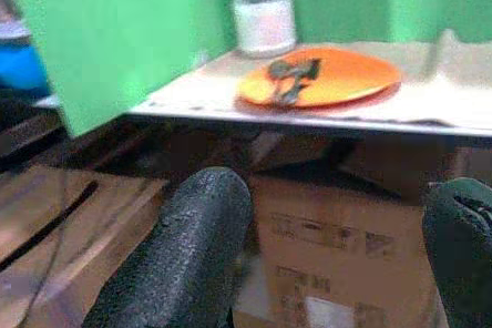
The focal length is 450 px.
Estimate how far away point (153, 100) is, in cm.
63.4
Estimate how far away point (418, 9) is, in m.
0.747
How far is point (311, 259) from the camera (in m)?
0.799
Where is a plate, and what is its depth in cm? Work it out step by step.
Location: (320, 78)
Edge pixels: (240, 81), (400, 72)
Apparent size = sqrt((400 - 240)**2 + (81 - 72)**2) = 160 px
Physical size ~ 22.2 cm
Depth = focal length * physical size / apparent size = 450 * 22.2 / 160 = 62.4 cm
